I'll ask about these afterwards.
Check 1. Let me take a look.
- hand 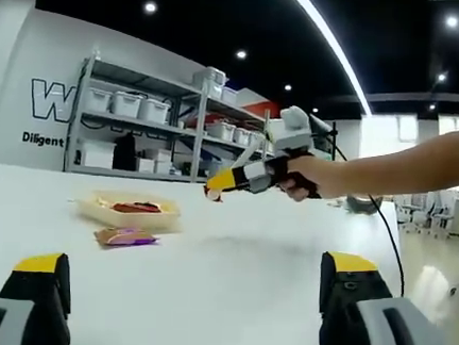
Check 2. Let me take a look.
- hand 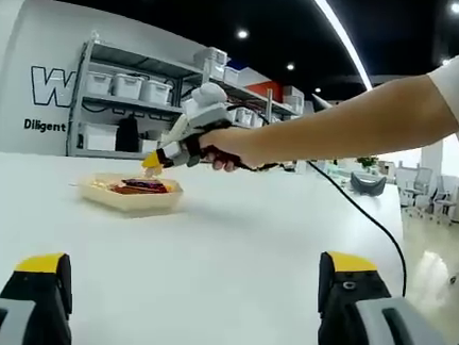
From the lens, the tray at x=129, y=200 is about 1.0 ft away.
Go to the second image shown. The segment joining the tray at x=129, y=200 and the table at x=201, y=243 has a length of 0.4 ft.
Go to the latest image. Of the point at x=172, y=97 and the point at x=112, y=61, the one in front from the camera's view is the point at x=112, y=61.
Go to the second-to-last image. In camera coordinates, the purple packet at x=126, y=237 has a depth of 0.9 ft.
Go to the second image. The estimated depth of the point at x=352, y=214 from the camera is 1.6 ft.
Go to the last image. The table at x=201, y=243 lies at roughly 0.9 ft from the camera.
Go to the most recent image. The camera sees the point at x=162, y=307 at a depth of 0.5 ft.
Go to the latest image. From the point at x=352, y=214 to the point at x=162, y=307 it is 1.7 ft.
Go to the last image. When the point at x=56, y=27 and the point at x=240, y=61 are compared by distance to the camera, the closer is the point at x=56, y=27.
